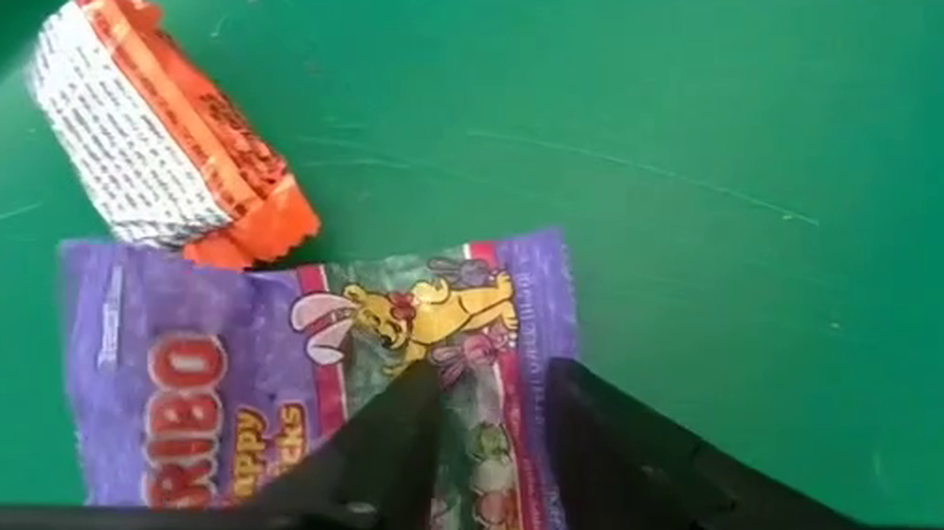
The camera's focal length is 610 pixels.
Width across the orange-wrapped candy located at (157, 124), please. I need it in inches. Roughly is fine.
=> About 1 inch, judging by the image.
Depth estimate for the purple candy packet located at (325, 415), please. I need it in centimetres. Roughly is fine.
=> It's about 10 centimetres away.
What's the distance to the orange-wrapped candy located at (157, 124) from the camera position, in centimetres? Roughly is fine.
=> 10 centimetres, roughly.
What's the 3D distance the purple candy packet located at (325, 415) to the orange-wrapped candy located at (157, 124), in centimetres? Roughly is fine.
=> That's roughly 5 centimetres.
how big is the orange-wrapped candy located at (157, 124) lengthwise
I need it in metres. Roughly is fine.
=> I'd put the orange-wrapped candy located at (157, 124) at 0.05 metres.
